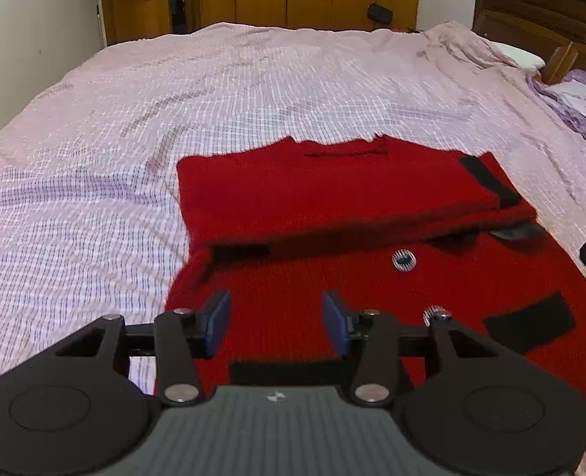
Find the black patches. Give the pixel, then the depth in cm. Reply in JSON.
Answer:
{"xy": [528, 327], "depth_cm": 22.5}

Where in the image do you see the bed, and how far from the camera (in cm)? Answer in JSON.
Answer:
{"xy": [148, 124], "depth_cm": 47.1}

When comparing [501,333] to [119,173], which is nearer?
[501,333]

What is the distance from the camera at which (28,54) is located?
132.4 centimetres

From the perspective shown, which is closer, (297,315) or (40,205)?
(297,315)

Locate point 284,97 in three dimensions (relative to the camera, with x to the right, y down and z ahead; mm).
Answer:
(-15, -265, 572)

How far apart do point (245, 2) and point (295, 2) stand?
40.4 cm

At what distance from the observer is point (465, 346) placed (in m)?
0.083

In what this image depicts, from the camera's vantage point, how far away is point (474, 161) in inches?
15.73

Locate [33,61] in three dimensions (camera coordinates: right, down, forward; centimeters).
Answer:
(-174.3, -118.1, 139.1)

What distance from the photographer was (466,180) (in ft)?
1.190

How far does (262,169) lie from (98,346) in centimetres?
30.7

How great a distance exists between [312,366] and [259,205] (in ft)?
0.538

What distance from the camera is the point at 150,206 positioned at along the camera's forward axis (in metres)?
0.338

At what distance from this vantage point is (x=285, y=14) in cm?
214.3

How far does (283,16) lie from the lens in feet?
7.057

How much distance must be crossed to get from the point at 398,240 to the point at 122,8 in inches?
128.76

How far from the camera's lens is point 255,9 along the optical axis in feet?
6.876
